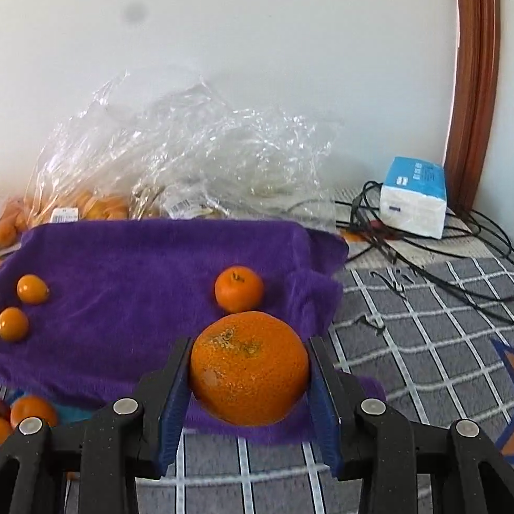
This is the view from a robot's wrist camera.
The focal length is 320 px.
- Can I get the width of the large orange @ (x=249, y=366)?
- 0.038 m
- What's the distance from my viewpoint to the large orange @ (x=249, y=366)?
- 0.093 m
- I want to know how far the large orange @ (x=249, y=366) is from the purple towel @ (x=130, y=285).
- 0.251 m
